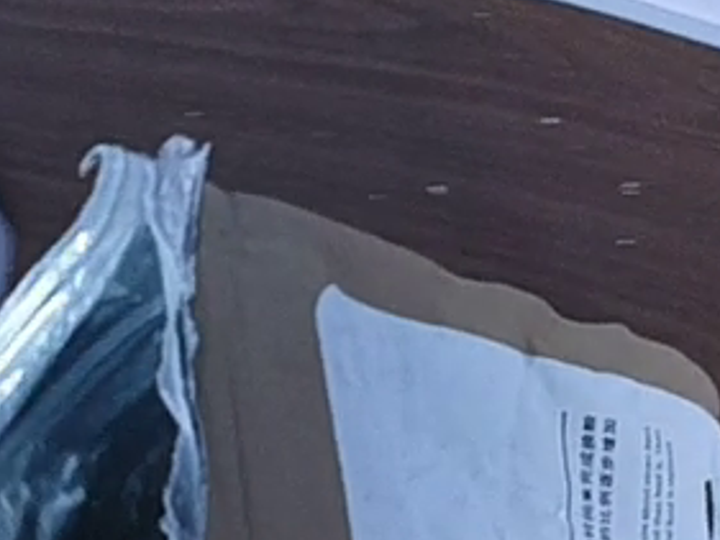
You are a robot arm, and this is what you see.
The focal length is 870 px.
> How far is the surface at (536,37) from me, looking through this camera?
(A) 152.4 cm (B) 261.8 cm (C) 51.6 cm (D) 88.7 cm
(C)
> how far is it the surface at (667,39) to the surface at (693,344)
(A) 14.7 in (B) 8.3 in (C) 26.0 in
(B)
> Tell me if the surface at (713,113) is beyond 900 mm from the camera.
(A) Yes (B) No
(B)
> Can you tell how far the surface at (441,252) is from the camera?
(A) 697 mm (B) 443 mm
(B)
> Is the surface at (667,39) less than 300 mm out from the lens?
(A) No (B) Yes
(A)
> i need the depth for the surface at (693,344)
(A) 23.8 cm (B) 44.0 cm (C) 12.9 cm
(B)
